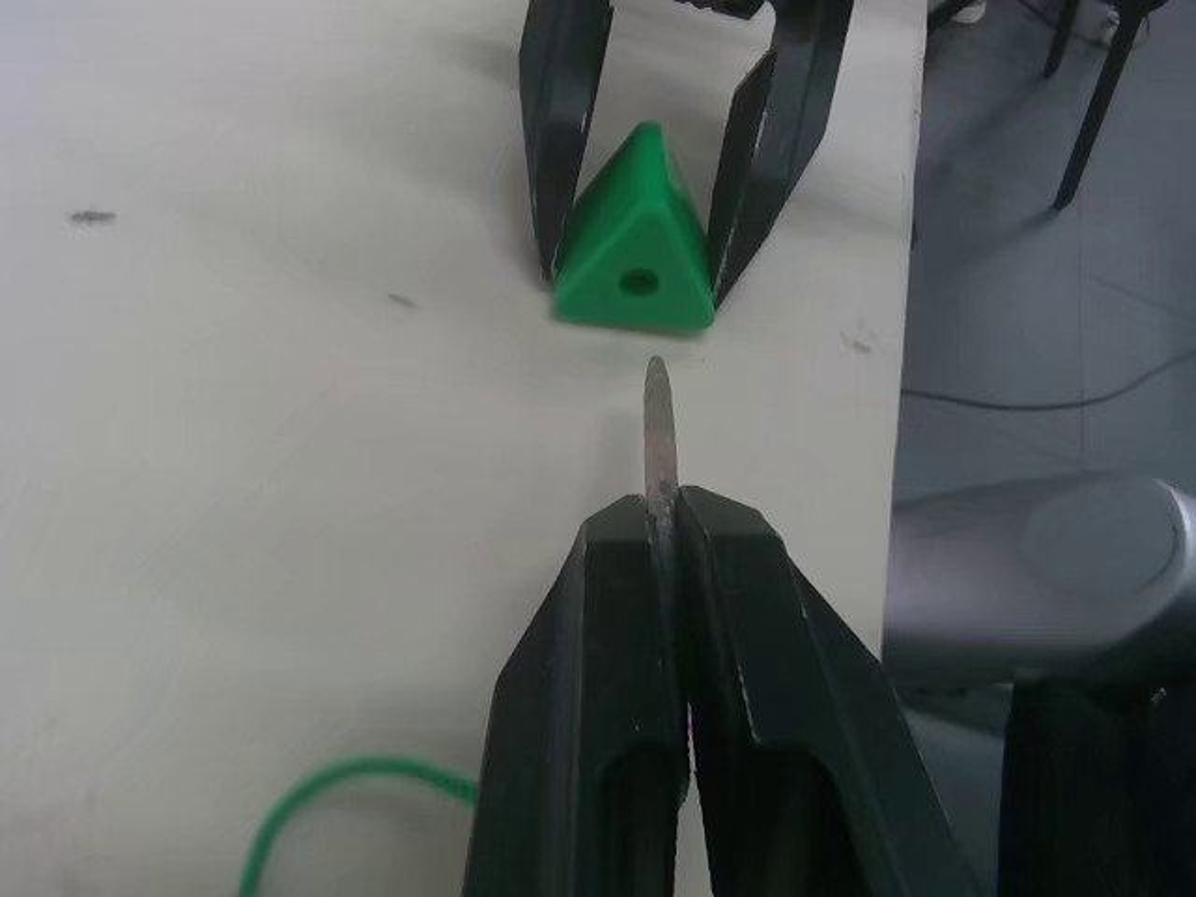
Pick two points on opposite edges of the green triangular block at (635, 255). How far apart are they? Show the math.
Physical span ≈ 4.2 cm
Endpoints: (631, 329), (644, 124)
Span in the image = sqrt((644 - 631)^2 + (329 - 124)^2) = 205 px
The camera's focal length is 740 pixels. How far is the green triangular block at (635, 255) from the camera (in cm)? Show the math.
Distance from the camera = focal length * physical span / span in the image = 740 * 4.2 / 205 = 15.2 cm
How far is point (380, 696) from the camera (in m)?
0.106
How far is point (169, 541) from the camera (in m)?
0.113
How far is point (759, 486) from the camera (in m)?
0.136
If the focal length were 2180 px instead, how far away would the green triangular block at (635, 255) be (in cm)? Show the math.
Distance from the camera = focal length * physical span / span in the image = 2180 * 4.2 / 205 = 44.7 cm
